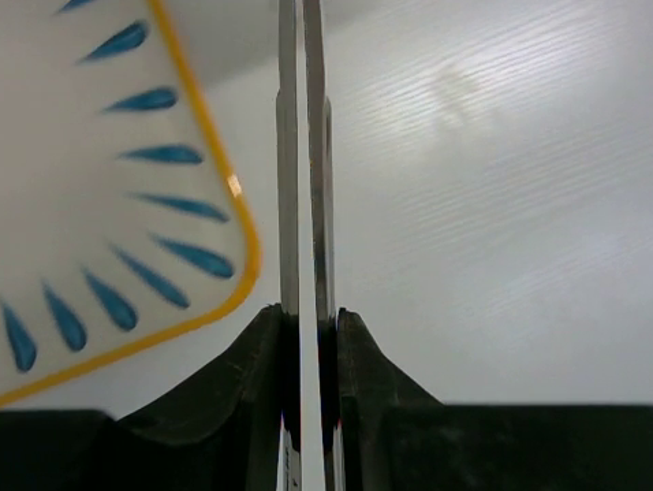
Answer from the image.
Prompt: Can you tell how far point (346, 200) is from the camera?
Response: Depth: 12.7 in.

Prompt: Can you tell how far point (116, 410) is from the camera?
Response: Depth: 13.2 in.

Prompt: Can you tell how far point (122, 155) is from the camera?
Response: Depth: 12.1 in.

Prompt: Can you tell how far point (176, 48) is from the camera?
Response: Depth: 11.7 in.

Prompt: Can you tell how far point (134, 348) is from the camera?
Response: Depth: 12.8 in.

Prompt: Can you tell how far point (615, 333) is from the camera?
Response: Depth: 13.9 in.

